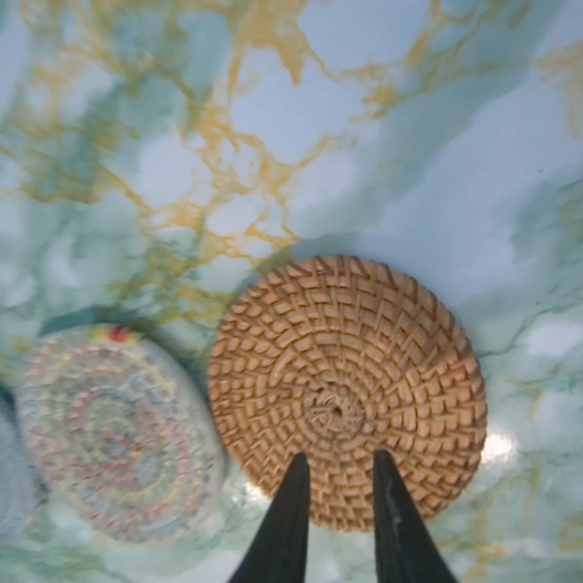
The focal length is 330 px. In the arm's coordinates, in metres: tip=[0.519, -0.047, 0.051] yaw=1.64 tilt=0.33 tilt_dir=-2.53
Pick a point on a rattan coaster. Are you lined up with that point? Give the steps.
Rattan coaster: at (343, 365)
Going straight down, the gripper lands at: (332, 471)
Gap right in the image ≈ 0.000 m
Gap up in the image ≈ 0.020 m
Image right, in the arm's axes = (cos(yaw), sin(yaw)) = (cos(1.64), sin(1.64)) = (-0.069, 0.998)
Image up, in the arm's axes = (-sin(yaw), cos(yaw)) = (-0.998, -0.069)
Move = gap right * image right + gap up * image up = 0.000 * (-0.069, 0.998) + 0.020 * (-0.998, -0.069) = (-0.020, -0.001) m
New position = tip + move = (0.519, -0.047) + (-0.020, -0.001) = (0.499, -0.048) m
Length of the move = sqrt((-0.020)^2 + (-0.001)^2) = 0.02002 m
Lined up (within 0.02 m)? 0.02002 >= 0.02, so no
